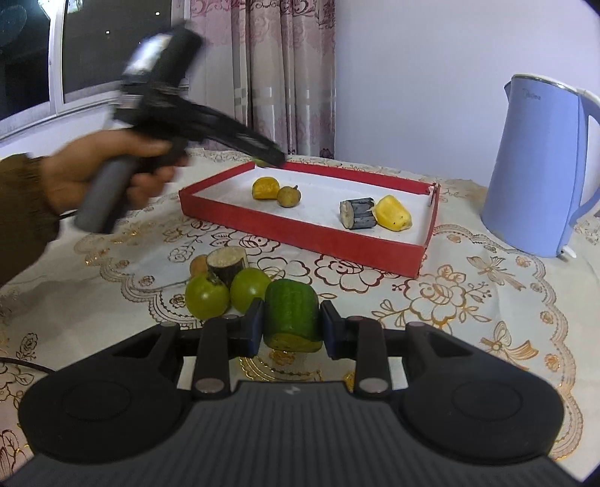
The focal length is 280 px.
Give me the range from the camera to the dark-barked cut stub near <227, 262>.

The depth is 215 mm.

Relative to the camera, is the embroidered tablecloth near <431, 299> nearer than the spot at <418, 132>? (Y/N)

Y

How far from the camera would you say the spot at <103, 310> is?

Roughly 203 mm from the viewpoint.

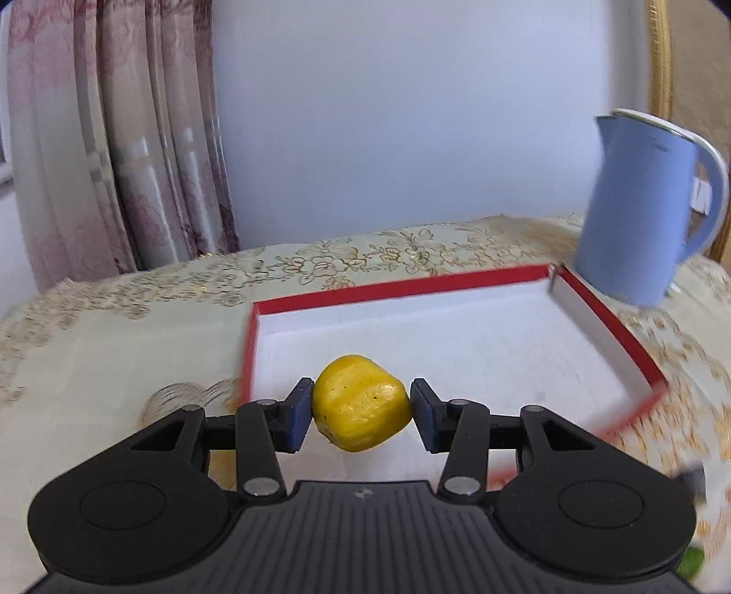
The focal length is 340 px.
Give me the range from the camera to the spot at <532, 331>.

The depth is 293 mm.

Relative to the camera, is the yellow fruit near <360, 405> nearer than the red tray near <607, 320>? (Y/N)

Y

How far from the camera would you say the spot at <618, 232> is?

Roughly 316 mm from the viewpoint.

